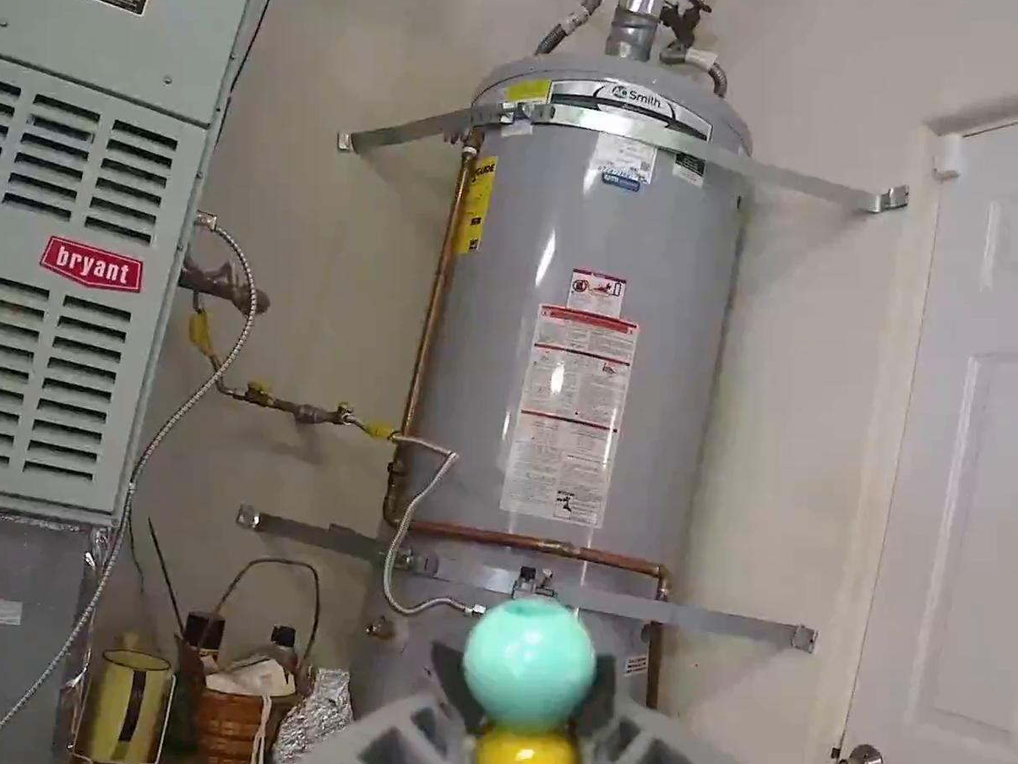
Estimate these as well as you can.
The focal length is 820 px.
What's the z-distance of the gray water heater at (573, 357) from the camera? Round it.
roughly 148 centimetres
